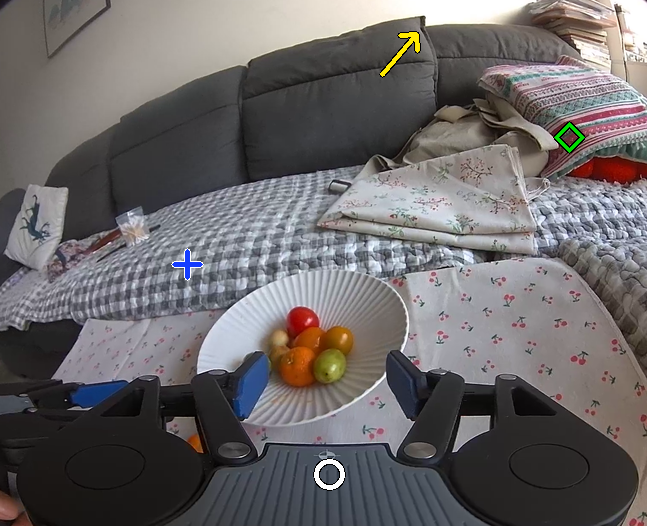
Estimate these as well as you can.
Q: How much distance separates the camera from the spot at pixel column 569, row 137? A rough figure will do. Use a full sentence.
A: The image puts the spot at pixel column 569, row 137 at a depth of 38 cm.
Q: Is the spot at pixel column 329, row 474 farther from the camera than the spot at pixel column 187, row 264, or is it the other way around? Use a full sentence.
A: Of the spot at pixel column 329, row 474 and the spot at pixel column 187, row 264, the one with the larger depth is the spot at pixel column 187, row 264.
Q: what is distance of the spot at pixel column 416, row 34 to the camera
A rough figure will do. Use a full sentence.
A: From the lens, the spot at pixel column 416, row 34 is about 74 cm away.
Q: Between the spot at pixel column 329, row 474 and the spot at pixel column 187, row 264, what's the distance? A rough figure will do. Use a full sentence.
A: The spot at pixel column 187, row 264 lies at a distance from the spot at pixel column 329, row 474 of about 49 cm.
